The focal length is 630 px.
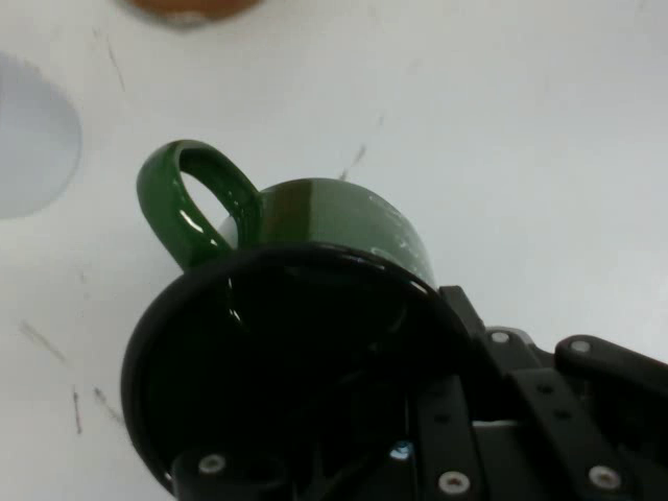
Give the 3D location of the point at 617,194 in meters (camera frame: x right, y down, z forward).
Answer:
(0.169, -0.033, 0.382)

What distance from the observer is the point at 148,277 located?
40.9 centimetres

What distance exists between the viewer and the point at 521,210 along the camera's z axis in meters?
0.387

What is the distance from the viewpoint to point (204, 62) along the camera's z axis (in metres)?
0.420

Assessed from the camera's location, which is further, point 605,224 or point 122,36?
point 122,36

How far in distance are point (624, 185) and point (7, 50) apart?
41.4cm

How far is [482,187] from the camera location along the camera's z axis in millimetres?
391

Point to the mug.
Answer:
(313, 302)

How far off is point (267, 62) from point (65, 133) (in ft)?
0.444

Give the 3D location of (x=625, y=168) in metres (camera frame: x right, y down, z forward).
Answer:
(0.175, -0.049, 0.383)

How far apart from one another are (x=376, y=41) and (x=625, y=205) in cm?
18.4

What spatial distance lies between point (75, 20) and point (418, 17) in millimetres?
232

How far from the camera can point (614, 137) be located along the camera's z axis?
1.263 feet

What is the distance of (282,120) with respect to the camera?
409 millimetres

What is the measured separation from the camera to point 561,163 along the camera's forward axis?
38.7 centimetres

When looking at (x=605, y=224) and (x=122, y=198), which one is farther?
(x=122, y=198)

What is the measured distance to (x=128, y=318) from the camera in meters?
0.408
